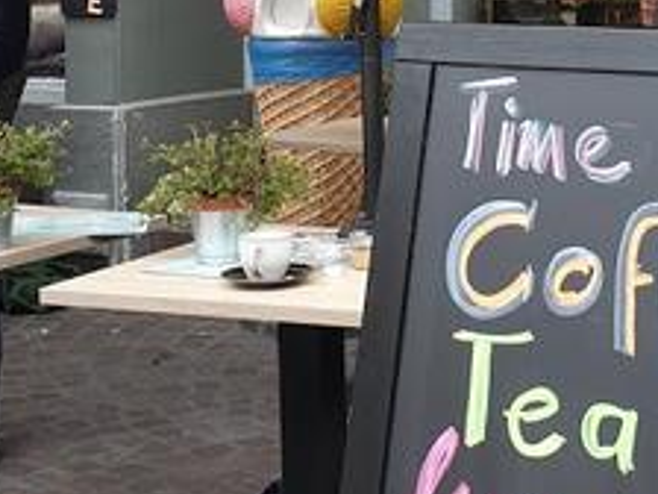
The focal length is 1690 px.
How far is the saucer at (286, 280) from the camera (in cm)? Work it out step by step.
Edge pixels: (221, 277), (309, 276)
Actual span ≈ 17.0 cm
Span in pixels = √((309 − 221)² + (277 − 276)²) = 88 px
Distance from the camera = focal length × actual span / span in pixels = 1690 × 17.0 / 88 = 326.5 cm
